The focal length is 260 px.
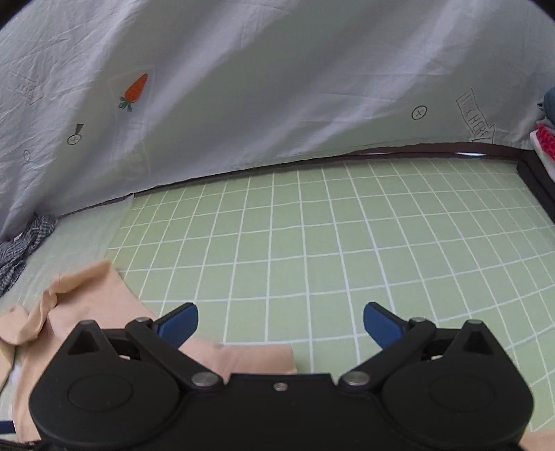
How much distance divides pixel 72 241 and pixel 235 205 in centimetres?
33.4

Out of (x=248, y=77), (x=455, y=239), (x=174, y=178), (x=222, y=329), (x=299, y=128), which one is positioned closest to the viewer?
(x=222, y=329)

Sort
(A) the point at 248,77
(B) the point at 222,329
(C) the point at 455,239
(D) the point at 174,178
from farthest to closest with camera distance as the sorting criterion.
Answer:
(D) the point at 174,178 → (A) the point at 248,77 → (C) the point at 455,239 → (B) the point at 222,329

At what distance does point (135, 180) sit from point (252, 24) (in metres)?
0.32

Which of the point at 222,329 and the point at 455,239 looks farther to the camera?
the point at 455,239

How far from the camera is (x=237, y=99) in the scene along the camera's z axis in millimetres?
312

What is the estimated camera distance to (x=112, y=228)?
0.37m

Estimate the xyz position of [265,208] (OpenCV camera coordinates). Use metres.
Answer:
(-0.022, -0.041, 0.336)

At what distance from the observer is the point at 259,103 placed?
32.0cm

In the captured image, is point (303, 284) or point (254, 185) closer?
point (303, 284)

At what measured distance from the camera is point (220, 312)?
23.5 cm

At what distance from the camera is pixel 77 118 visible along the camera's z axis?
0.936 feet

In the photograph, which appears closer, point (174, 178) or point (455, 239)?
point (455, 239)

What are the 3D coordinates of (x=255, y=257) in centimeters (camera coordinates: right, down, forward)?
(-2.9, 1.9, 27.8)

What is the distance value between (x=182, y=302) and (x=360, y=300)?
17.7cm

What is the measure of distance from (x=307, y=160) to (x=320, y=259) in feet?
0.70

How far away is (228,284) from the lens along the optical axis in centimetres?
25.7

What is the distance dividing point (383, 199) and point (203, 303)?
0.828 ft

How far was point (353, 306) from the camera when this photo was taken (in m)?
0.22

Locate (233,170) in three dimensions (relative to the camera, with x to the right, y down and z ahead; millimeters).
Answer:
(-78, -109, 391)

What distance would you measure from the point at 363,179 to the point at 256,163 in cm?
16.3

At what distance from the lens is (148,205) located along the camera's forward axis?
0.40m

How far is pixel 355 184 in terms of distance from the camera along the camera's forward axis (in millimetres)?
348
